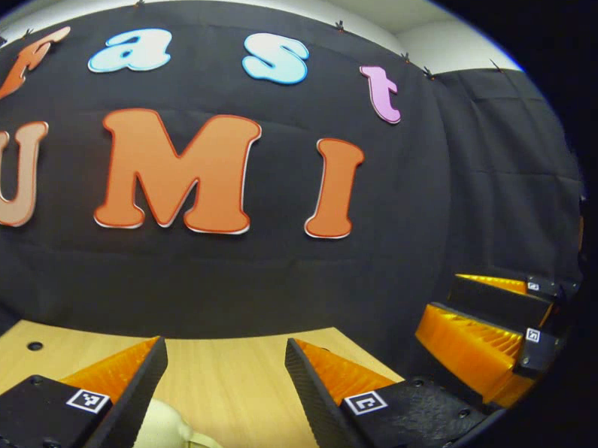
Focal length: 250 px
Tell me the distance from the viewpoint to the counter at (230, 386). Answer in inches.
about 17.4 inches

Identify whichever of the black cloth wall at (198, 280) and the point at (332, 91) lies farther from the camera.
the point at (332, 91)

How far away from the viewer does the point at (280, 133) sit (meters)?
about 0.616 meters

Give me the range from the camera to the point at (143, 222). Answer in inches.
about 19.2 inches

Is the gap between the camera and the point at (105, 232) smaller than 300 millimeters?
no

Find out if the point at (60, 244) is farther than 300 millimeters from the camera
yes

